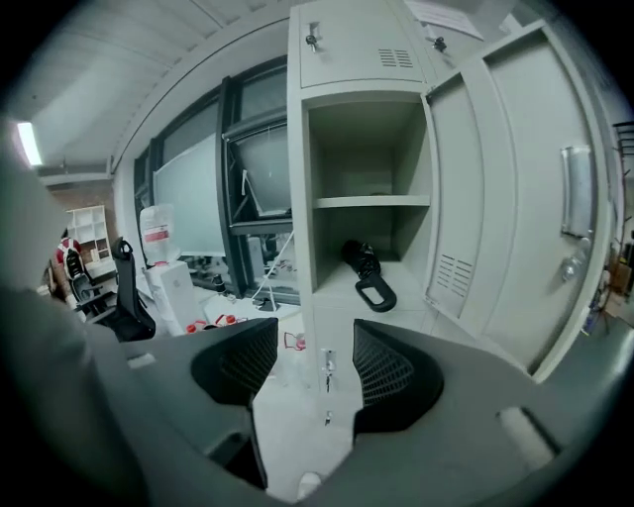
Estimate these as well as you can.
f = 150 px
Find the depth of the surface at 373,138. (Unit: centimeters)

43.2 centimeters.

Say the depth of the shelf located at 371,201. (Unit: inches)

11.9 inches.

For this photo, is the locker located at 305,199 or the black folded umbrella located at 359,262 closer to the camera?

The locker.

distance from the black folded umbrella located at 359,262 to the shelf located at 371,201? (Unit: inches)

6.1 inches.

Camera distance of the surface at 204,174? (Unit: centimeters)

119.3 centimeters.

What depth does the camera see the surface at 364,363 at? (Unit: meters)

0.081 meters.

